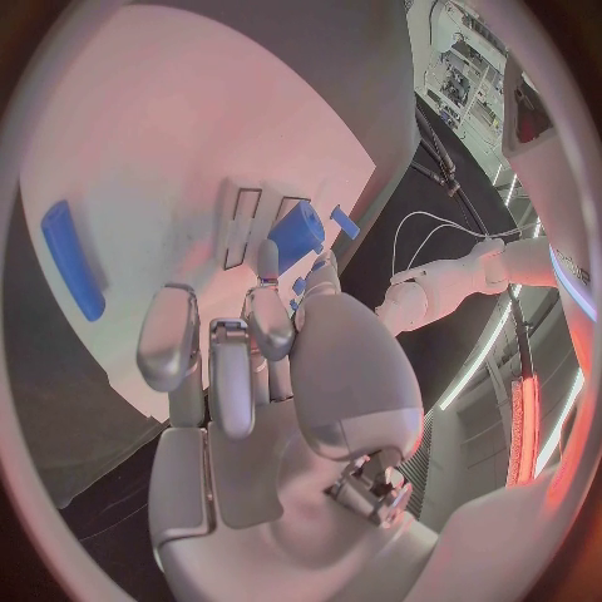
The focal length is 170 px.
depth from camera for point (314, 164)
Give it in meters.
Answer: 0.140 meters
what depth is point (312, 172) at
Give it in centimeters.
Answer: 14.7 centimeters
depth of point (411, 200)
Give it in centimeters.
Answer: 55.5 centimeters
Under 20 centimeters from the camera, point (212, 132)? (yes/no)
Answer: yes
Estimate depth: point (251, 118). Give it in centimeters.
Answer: 7.3 centimeters
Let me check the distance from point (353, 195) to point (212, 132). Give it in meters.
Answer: 0.247 meters
